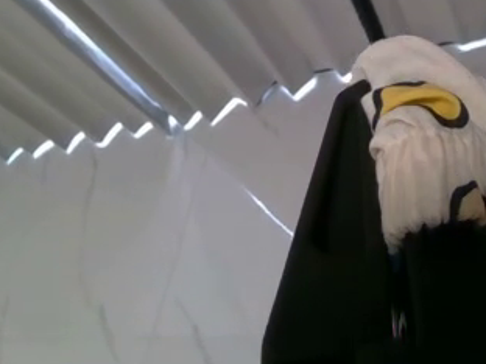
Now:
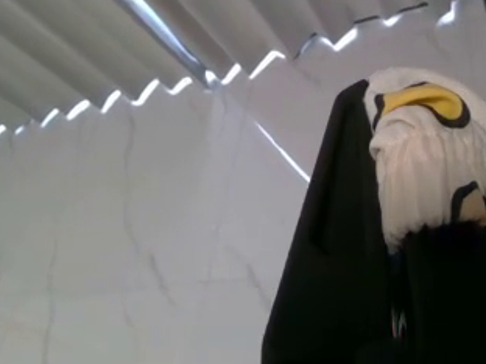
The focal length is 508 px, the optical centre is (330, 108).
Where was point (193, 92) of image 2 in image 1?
[156, 137]
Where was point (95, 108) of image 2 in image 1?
[60, 148]
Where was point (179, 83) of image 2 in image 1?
[142, 127]
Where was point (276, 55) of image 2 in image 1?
[238, 102]
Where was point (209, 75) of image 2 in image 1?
[172, 120]
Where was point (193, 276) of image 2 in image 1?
[139, 331]
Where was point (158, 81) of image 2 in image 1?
[121, 125]
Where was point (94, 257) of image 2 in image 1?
[45, 306]
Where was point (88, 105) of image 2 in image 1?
[52, 145]
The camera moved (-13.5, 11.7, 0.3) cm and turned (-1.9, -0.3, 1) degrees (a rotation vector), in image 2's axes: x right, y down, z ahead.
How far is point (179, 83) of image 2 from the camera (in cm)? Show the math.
Match in image 1: (142, 127)
Lens distortion: small
Corrected for the turn = (142, 127) rotated by (1.9, 0.3, -1) degrees = (145, 113)
Disparity in x = 145 - 179 = -34 px
Pixels from centre = 145 - 330 = -185 px
Depth = (focal length × move right - pixels from centre × move ahead) / disparity = (508 × (-13.5) - (-185) × 0.3) / (-34) = (-6858 - (-55.5)) / (-34) = -6802.5 / (-34) = 200.1 cm
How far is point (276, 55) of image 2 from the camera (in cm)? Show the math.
Match in image 1: (238, 102)
Lens distortion: small
Corrected for the turn = (238, 102) rotated by (1.9, 0.3, -1) degrees = (240, 87)
Disparity in x = 240 - 276 = -36 px
Pixels from centre = 240 - 330 = -90 px
Depth = (focal length × move right - pixels from centre × move ahead) / disparity = (508 × (-13.5) - (-90) × 0.3) / (-36) = (-6858 - (-27)) / (-36) = -6831 / (-36) = 189.8 cm
